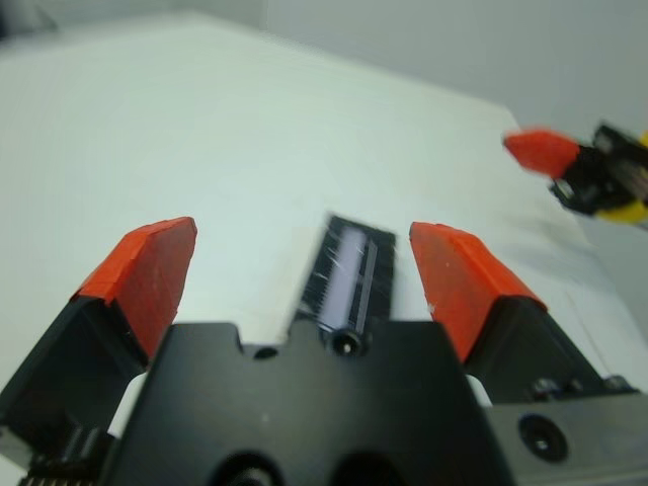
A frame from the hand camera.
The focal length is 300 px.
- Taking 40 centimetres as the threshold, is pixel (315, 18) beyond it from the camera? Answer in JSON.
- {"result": true}
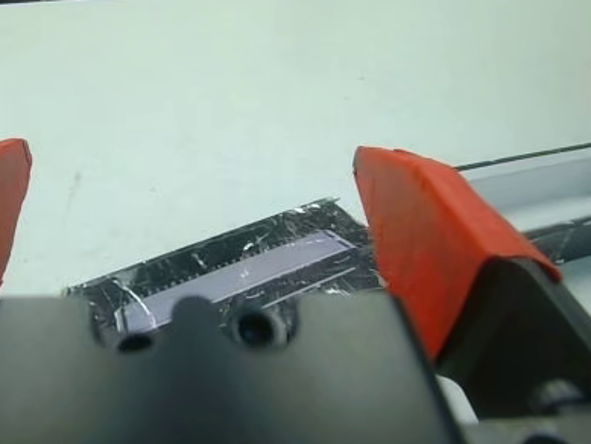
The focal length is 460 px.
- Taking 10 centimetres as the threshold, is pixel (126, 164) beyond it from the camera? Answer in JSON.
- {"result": true}
